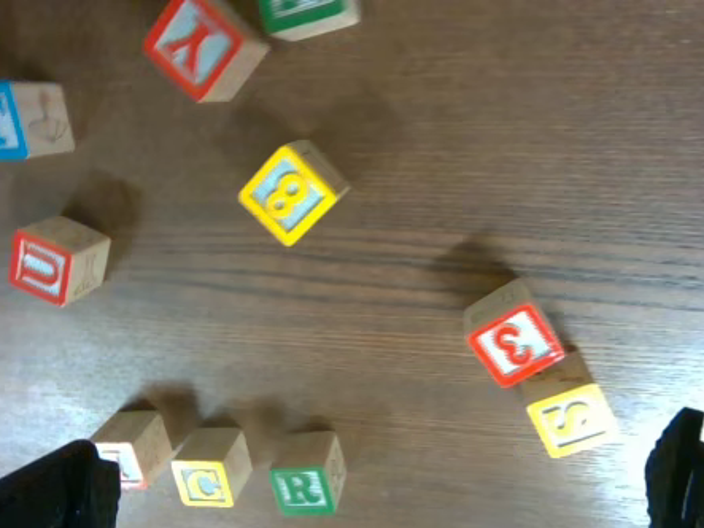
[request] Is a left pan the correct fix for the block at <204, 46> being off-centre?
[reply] Yes
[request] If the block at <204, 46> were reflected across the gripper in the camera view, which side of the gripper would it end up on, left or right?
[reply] Right
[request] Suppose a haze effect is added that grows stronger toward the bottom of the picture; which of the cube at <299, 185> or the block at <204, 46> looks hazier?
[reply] The cube
